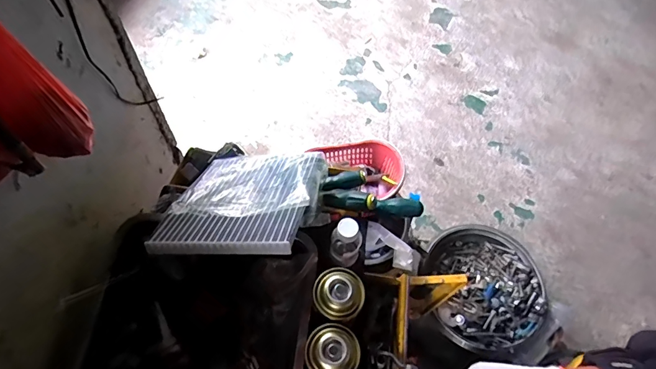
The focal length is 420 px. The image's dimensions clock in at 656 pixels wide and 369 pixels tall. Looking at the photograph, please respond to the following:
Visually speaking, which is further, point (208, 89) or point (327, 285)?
point (208, 89)

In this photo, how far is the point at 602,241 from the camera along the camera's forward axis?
144.1cm

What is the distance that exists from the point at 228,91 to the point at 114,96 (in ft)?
3.67

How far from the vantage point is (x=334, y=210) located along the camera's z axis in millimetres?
680

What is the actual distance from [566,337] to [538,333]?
0.502 ft

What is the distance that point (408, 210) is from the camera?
0.68 metres

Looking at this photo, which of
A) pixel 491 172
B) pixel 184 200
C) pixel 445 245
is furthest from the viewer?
pixel 491 172

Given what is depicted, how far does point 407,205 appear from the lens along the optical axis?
2.216 ft

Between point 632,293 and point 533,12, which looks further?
point 533,12

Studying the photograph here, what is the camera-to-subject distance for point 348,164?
1.06 m

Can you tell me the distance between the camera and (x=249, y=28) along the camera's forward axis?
6.505ft

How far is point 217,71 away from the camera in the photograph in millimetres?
1827

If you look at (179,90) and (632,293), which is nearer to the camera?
(632,293)

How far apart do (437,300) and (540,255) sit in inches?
21.28

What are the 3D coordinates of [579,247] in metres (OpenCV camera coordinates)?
(0.862, 0.216, 1.445)

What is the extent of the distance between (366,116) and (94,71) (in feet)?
4.00

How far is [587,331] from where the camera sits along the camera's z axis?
131.3 cm

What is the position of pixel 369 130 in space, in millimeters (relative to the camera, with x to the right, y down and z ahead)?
(163, -212, 1668)

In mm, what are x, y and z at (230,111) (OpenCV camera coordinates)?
(-395, -295, 1706)

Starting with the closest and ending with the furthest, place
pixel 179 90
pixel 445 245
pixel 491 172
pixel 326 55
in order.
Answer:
1. pixel 445 245
2. pixel 491 172
3. pixel 179 90
4. pixel 326 55

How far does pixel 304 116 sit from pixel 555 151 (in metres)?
0.98

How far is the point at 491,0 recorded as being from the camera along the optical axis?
2.26m

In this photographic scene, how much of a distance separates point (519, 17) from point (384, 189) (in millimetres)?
1536
